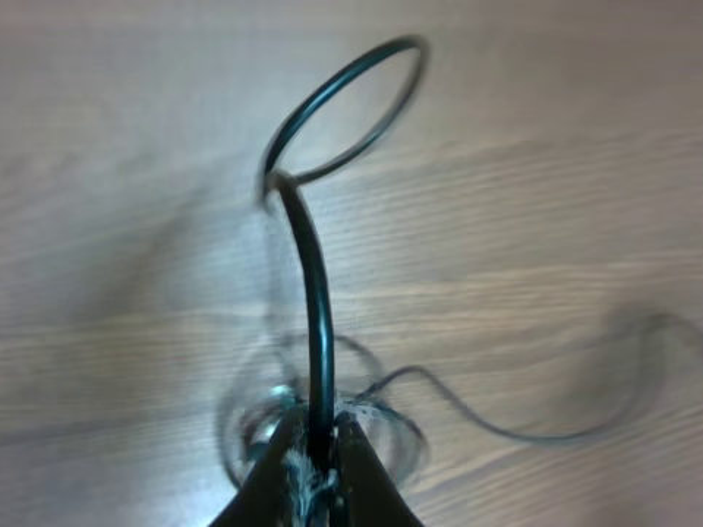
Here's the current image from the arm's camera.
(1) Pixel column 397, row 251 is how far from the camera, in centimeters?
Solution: About 40.7 centimeters
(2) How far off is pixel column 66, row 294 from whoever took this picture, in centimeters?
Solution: About 32.9 centimeters
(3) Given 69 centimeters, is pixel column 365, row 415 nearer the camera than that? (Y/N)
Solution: Y
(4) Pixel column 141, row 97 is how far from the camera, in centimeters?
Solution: About 34.1 centimeters
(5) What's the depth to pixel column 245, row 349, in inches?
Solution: About 14.6 inches
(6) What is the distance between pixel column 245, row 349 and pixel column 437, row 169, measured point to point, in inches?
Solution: About 8.7 inches
